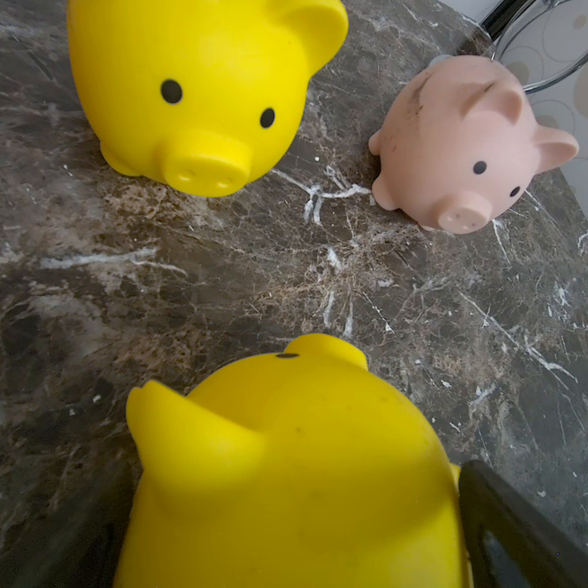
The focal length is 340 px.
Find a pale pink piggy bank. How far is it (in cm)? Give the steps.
Position in the image: (461, 143)
Edges: (401, 92), (510, 206)
Size in the image = √((510 − 401)² + (206 − 92)²) = 158 px
True size ≈ 10.7 cm
Distance from the camera = focal length × true size ÷ size in the image = 340 × 10.7 ÷ 158 = 23.0 cm
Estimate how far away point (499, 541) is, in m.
0.078
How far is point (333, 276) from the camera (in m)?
0.227
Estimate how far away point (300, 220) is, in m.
0.230
